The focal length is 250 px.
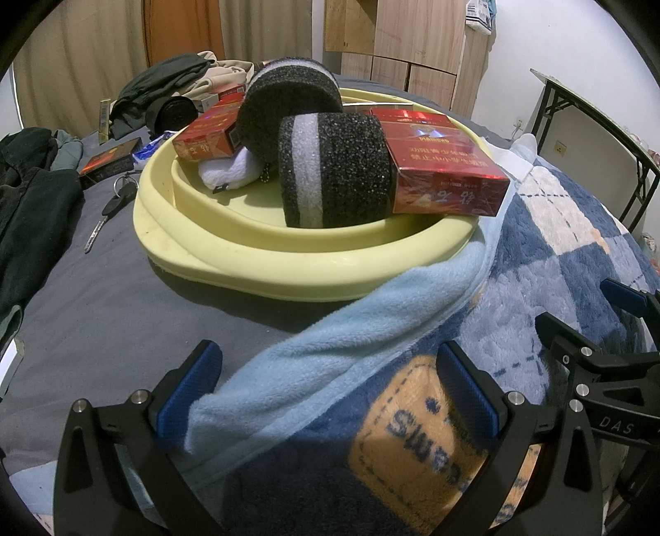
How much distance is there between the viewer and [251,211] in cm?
16.2

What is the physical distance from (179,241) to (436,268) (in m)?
0.113

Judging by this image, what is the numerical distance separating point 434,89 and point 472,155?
1.777 m

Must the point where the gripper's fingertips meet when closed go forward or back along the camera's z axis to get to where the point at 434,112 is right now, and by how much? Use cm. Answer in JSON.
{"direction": "forward", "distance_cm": 7.9}

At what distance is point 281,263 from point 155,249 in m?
0.069

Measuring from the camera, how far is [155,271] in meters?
0.129

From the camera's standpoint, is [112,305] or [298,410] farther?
[112,305]

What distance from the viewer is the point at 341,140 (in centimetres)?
10.0

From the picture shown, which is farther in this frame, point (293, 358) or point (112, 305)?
point (112, 305)

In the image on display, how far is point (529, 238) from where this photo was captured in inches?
5.56

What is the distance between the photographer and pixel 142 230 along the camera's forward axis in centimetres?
11.3

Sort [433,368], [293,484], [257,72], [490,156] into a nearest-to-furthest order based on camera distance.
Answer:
[293,484] < [433,368] < [257,72] < [490,156]

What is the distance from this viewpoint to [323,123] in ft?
0.335

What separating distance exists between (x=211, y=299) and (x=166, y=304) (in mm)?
28

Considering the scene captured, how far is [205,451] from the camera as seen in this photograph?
0.226 feet

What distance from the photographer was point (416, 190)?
0.315 ft

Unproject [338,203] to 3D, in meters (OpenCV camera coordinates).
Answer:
(0.005, -0.030, 0.106)

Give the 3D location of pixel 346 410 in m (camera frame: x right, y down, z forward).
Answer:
(0.007, 0.051, 0.085)

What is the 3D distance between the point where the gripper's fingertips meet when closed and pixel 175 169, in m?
0.162

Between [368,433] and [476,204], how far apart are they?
0.352 feet

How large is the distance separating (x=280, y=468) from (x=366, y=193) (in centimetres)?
11.5

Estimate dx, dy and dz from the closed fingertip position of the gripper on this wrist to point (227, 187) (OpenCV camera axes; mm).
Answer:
(-72, -97, 37)

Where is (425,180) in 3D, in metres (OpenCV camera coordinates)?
(0.040, -0.037, 0.092)

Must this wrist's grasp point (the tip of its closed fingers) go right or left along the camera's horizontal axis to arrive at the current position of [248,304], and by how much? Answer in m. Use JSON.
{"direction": "left", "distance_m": 0.038}

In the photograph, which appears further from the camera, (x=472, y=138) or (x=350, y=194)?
(x=472, y=138)

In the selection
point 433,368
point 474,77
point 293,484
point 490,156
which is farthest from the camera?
point 474,77

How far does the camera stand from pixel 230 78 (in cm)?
34.8
